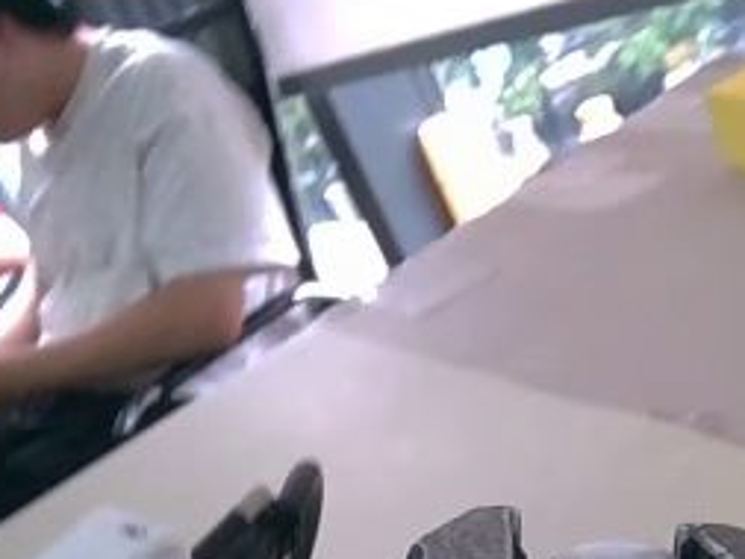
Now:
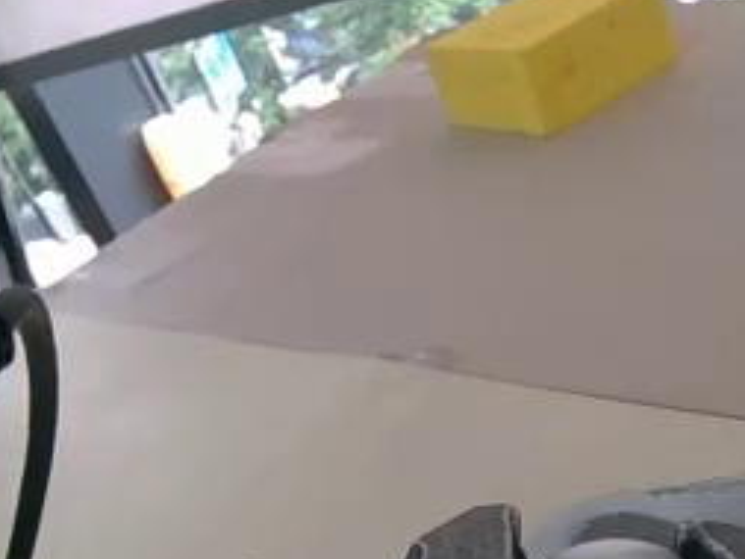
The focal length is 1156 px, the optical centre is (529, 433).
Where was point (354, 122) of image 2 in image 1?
[631, 154]
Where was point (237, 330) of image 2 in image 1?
[515, 369]
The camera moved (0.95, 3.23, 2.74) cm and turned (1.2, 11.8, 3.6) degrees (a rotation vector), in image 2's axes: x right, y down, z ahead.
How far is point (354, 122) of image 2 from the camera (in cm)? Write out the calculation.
Match in image 1: (631, 154)
Lens distortion: small
Corrected for the turn = (631, 154) rotated by (-1.2, -11.8, -3.6) degrees = (375, 180)
Parallax in y = 180 - 122 = 58 px
Pixels from centre = 180 - 433 = -253 px
Depth = (focal length * move down - pixels from centre * move ahead) / parallax = (1156 * 3.23 - (-253) * 2.74) / 58 = (3733.88 - (-693.22)) / 58 = 4427.1 / 58 = 76.3 cm
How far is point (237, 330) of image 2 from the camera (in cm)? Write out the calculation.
Match in image 1: (515, 369)
Lens distortion: small
Corrected for the turn = (515, 369) rotated by (-1.2, -11.8, -3.6) degrees = (270, 401)
Parallax in y = 401 - 330 = 71 px
Pixels from centre = 401 - 433 = -32 px
Depth = (focal length * move down - pixels from centre * move ahead) / parallax = (1156 * 3.23 - (-32) * 2.74) / 71 = (3733.88 - (-87.68)) / 71 = 3821.56 / 71 = 53.8 cm
